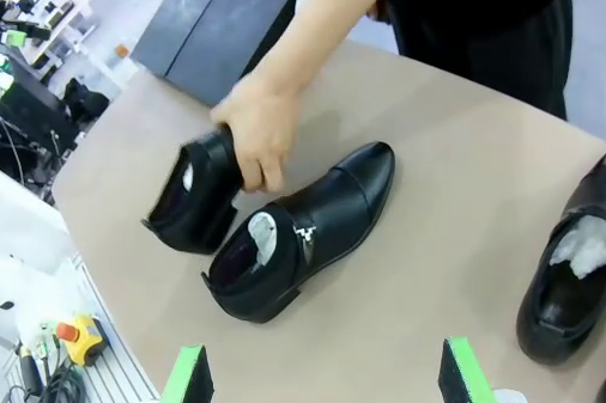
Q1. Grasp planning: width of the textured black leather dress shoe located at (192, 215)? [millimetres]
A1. 76 millimetres

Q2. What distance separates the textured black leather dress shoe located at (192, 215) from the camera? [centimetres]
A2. 46.9 centimetres

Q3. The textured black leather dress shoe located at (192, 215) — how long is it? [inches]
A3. 5.6 inches

